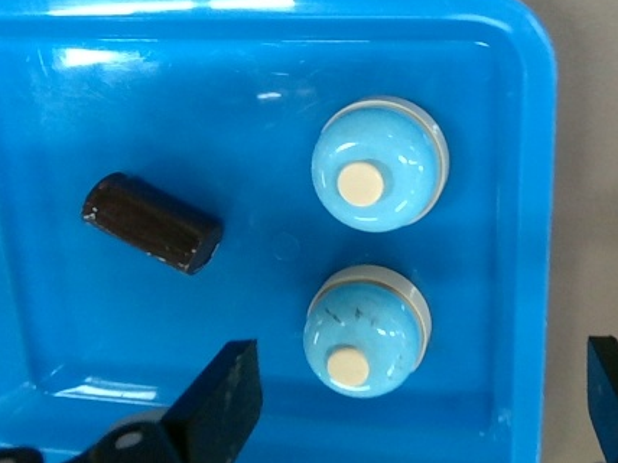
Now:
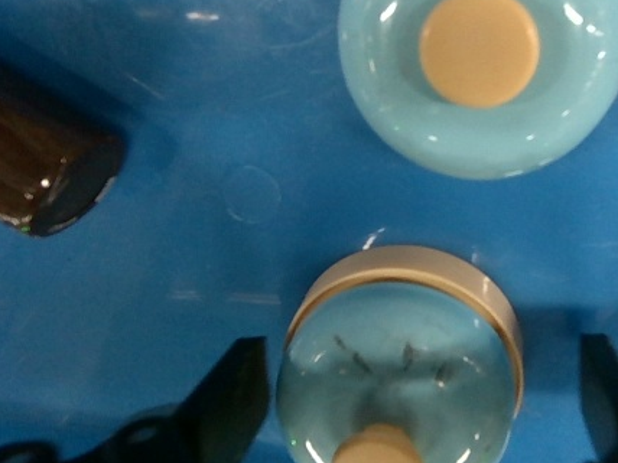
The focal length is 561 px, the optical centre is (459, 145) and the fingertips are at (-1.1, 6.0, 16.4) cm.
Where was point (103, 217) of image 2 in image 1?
[214, 263]
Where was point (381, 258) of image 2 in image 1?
[347, 272]
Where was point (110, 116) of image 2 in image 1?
[215, 214]
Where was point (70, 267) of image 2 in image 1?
[202, 288]
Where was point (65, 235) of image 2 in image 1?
[199, 274]
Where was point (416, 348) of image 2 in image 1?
[361, 311]
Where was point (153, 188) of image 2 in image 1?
[237, 247]
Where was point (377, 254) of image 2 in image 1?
[346, 270]
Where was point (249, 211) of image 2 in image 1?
[285, 254]
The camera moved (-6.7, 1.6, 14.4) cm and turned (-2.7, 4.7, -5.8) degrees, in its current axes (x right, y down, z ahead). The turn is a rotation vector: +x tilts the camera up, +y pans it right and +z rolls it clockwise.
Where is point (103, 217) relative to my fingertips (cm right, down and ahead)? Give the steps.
In image 1: (214, 263)
Lens distortion: small
Without the rotation = (214, 263) rotated by (2.7, -4.7, 5.8) degrees = (149, 211)
Disparity in x = 149 - 103 = 46 px
Pixels from centre = 149 - 459 = -310 px
Depth = (focal length × move right - pixels from centre × move ahead) / disparity = (561 × (-6.7) - (-310) × 14.4) / 46 = (-3758.7 - (-4464)) / 46 = 705.3 / 46 = 15.3 cm
Right of the camera ≈ -9.9 cm
Down from the camera ≈ 2.0 cm
Offset = (right, down, depth) - fingertips = (-9.9, 2.0, 15.3) - (-1.1, 6.0, 16.4) = (-8.8, -4.0, -1.1) cm
If I closed now, would that point be between the fingertips? no
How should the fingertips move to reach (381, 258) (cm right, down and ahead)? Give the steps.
In image 1: (347, 272)
Lens distortion: small
Without the rotation = (347, 272) rotated by (2.7, -4.7, 5.8) degrees = (288, 232)
Disparity in x = 288 - 381 = -93 px
Pixels from centre = 288 - 459 = -171 px
Depth = (focal length × move right - pixels from centre × move ahead) / disparity = (561 × (-6.7) - (-171) × 14.4) / (-93) = (-3758.7 - (-2462.4)) / (-93) = -1296.3 / (-93) = 13.9 cm
Right of the camera = (x - centre x) × depth / focal length = (381 - 459) × 13.9 / 561 = -1.9 cm
Down from the camera = (y - centre y) × depth / focal length = (258 - 145) × 13.9 / 561 = 2.8 cm
Offset = (right, down, depth) - fingertips = (-1.9, 2.8, 13.9) - (-1.1, 6.0, 16.4) = (-0.8, -3.2, -2.5) cm
If I closed now, would that point be between the fingertips? no
